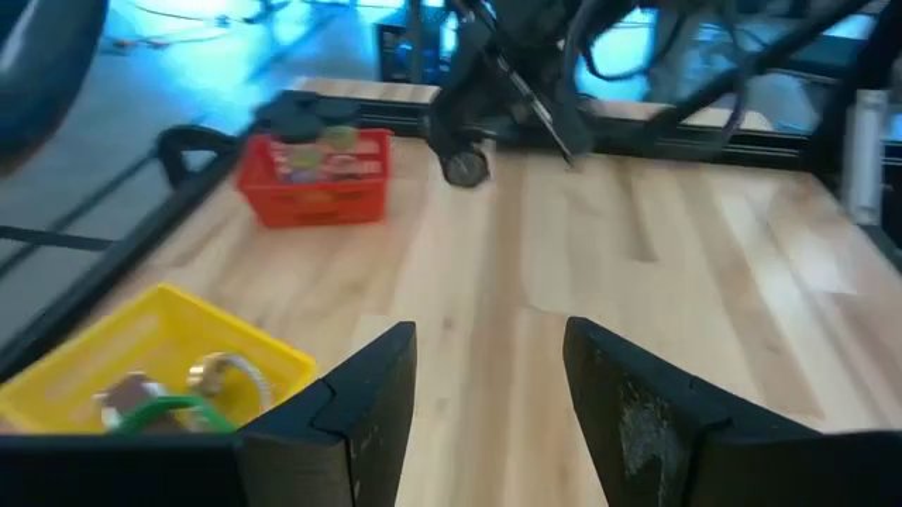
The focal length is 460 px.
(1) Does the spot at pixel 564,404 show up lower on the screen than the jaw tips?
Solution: yes
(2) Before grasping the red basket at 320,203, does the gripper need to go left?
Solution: yes
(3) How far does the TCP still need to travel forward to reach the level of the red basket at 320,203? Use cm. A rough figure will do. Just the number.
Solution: 35
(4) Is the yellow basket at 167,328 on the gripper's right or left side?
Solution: left
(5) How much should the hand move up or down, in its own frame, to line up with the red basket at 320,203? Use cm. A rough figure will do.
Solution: down by 5
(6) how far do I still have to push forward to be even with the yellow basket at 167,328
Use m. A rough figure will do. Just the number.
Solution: 0.20
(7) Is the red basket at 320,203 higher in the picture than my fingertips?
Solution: yes
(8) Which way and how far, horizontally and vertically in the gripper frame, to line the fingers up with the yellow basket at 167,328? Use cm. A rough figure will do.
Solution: left by 23, then down by 11
